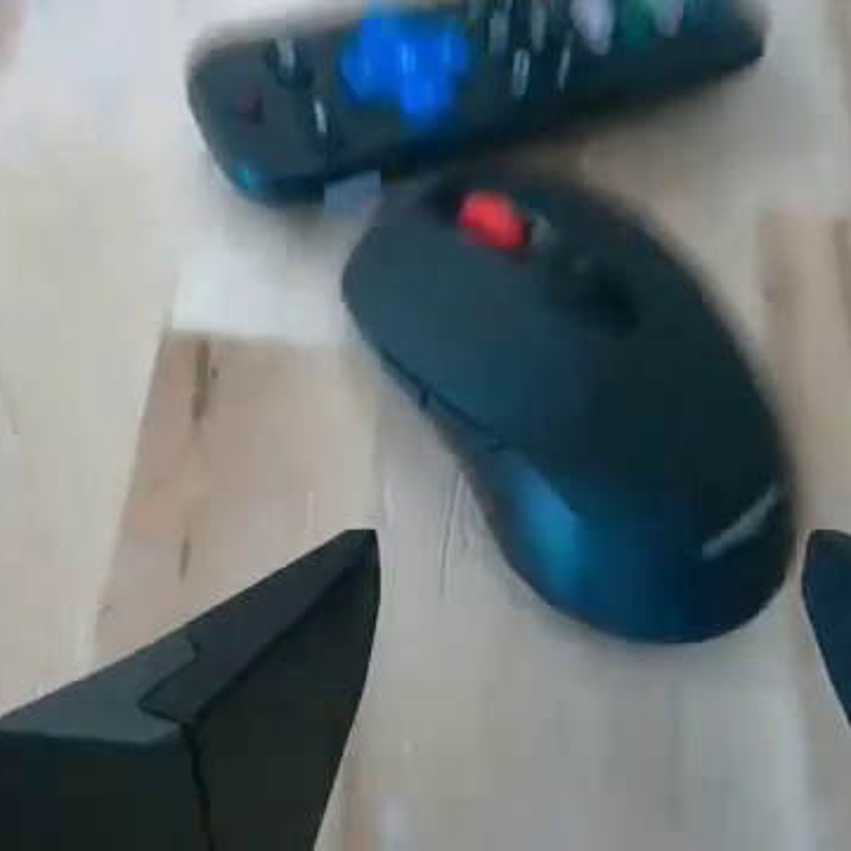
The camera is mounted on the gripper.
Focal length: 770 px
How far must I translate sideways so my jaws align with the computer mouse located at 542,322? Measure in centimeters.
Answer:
left 0.6
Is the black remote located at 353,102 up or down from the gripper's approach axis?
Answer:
up
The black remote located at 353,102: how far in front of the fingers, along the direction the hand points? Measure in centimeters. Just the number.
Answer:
7.7
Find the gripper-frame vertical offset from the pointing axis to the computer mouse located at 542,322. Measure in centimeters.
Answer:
up 2.6
